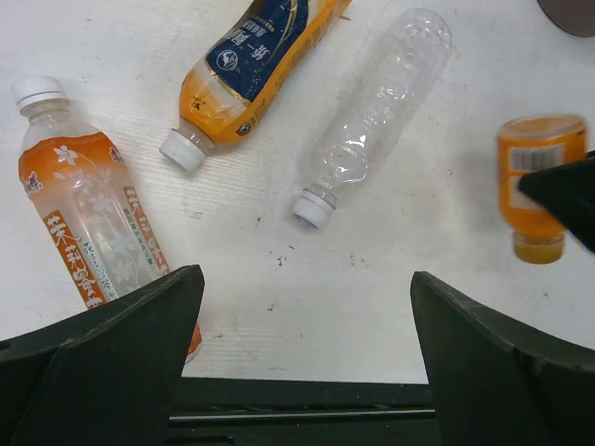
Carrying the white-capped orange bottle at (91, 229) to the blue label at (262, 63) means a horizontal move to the right in the frame.
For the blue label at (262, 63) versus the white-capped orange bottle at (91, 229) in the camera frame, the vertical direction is up.
